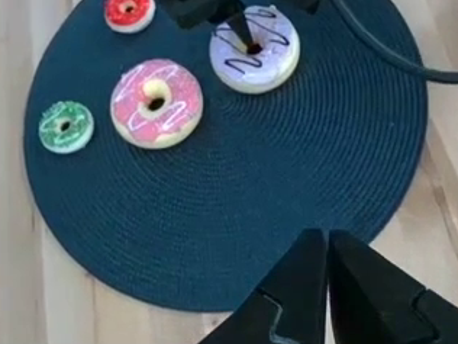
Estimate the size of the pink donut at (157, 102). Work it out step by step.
Real span ≈ 8.2 cm
Opposite edges: (110, 103), (202, 103)
Span in the image = 202 − 110 = 92 px
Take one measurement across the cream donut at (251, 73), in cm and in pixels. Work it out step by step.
Real span ≈ 7.9 cm
Opposite edges: (218, 74), (294, 28)
Span in the image = √((294 − 218)² + (74 − 28)²) = 89 px
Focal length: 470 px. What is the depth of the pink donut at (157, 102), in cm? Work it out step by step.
Distance = focal length × real span ÷ span in the image = 470 × 8.2 ÷ 92 = 41.9 cm
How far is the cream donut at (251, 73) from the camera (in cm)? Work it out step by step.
Distance = focal length × real span ÷ span in the image = 470 × 7.9 ÷ 89 = 41.7 cm
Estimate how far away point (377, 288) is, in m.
0.075
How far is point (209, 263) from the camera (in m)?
0.394
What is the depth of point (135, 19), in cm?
45.9
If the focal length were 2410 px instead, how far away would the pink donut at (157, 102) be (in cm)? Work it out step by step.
Distance = focal length × real span ÷ span in the image = 2410 × 8.2 ÷ 92 = 214.8 cm
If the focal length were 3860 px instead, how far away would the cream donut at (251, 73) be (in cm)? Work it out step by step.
Distance = focal length × real span ÷ span in the image = 3860 × 7.9 ÷ 89 = 342.6 cm
